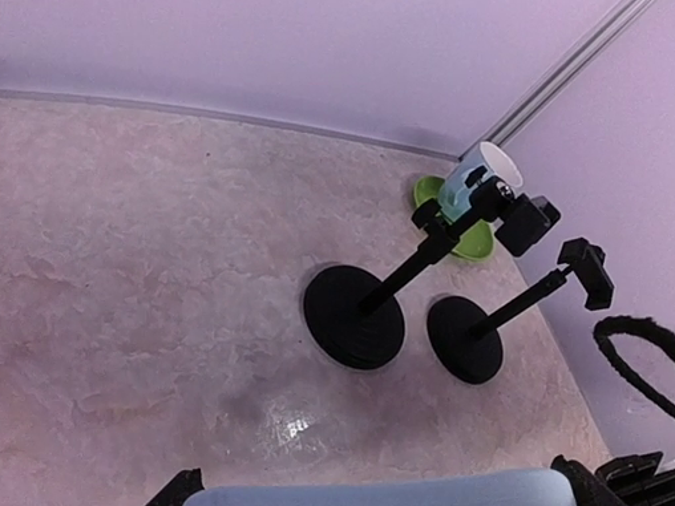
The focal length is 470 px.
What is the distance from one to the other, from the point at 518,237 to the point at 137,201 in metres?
0.331

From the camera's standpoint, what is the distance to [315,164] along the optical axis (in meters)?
0.585

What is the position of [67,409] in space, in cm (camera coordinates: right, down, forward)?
(-19.1, 10.8, 28.0)

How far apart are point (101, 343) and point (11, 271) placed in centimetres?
9.5

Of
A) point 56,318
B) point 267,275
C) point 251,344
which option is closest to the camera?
point 56,318

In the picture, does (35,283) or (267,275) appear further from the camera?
(267,275)

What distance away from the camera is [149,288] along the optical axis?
37.0 cm

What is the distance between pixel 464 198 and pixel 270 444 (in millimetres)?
407

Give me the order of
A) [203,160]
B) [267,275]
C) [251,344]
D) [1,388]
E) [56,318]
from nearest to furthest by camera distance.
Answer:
[1,388]
[56,318]
[251,344]
[267,275]
[203,160]

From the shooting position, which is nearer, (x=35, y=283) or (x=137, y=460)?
(x=137, y=460)

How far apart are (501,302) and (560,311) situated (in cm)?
17.8

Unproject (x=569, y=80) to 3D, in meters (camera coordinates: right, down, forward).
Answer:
(0.396, -0.303, 0.706)

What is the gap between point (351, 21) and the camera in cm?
51.8

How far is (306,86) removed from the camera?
0.588m

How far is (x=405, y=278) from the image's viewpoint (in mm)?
412

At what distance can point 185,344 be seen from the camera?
1.182 ft

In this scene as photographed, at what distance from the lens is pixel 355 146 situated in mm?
656

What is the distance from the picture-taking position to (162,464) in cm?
29.5

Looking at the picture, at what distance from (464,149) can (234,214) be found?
53.1 cm

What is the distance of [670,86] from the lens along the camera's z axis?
566 mm

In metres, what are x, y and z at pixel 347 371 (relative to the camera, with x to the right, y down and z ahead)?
(0.009, 0.111, 0.431)

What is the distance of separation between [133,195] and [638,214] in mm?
688

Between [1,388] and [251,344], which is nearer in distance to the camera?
[1,388]
